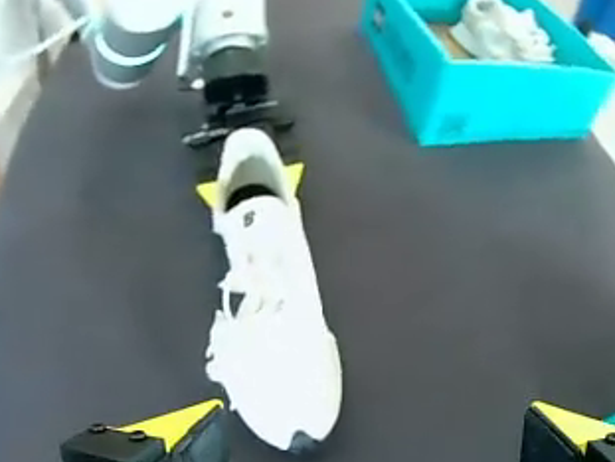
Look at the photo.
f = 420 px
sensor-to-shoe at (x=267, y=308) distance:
0.32m
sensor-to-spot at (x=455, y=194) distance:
0.49m
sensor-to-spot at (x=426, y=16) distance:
0.74m
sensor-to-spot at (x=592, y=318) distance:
0.39m
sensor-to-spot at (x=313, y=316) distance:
0.32m
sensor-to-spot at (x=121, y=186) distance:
0.51m
